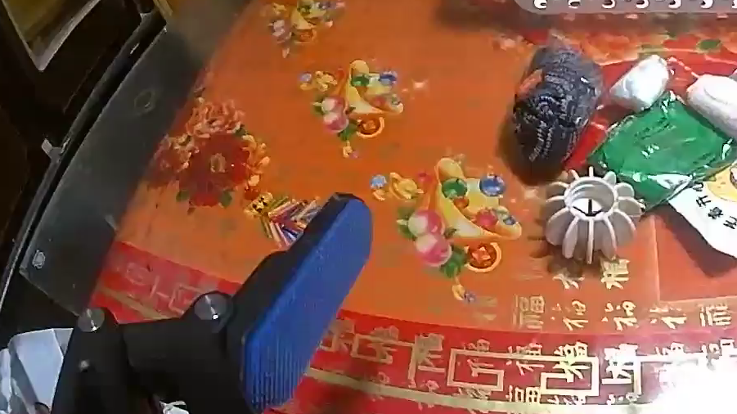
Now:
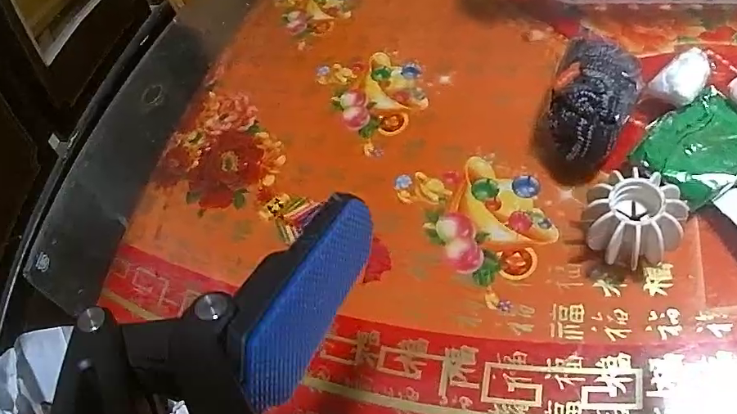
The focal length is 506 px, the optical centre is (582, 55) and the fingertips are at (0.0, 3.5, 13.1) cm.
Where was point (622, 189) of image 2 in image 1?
[577, 187]
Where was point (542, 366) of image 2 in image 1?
[504, 353]
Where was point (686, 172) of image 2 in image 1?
[642, 172]
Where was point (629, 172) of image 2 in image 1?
[585, 171]
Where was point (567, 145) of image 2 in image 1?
[529, 146]
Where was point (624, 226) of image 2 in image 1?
[578, 221]
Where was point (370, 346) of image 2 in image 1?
[345, 333]
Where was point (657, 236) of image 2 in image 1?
[609, 231]
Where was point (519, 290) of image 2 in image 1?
[484, 282]
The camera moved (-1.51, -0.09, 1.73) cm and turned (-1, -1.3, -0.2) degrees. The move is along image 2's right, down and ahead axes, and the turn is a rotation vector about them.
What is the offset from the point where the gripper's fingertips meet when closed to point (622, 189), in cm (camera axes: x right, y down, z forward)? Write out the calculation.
Match in image 1: (577, 187)
Lens distortion: small
With the camera's turn undone = (577, 187) rotated by (1, 1.3, 0.2) degrees = (588, 178)
Parallax in x = 588 - 622 = -34 px
Pixels from centre = 588 - 582 = 6 px
Depth = (focal length * move right - pixels from centre * move ahead) / parallax = (506 * (-1.51) - 6 * 1.73) / (-34) = (-764.06 - 10.38) / (-34) = -774.44 / (-34) = 22.8 cm
Right of the camera ≈ 1.8 cm
Down from the camera ≈ 6.2 cm
Offset = (right, down, depth) - fingertips = (1.8, 6.2, 22.8) - (0.0, 3.5, 13.1) = (1.8, 2.7, 9.7) cm
Would the fingertips close on that exact spot? no
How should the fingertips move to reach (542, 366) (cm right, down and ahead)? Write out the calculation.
Match in image 1: (504, 353)
Lens distortion: too large to triangulate
Depth ≈ 19.7 cm
Right of the camera ≈ -1.8 cm
Down from the camera ≈ 14.1 cm
Offset = (right, down, depth) - fingertips = (-1.8, 14.1, 19.7) - (0.0, 3.5, 13.1) = (-1.8, 10.6, 6.6) cm
Would the fingertips close on that exact spot? no
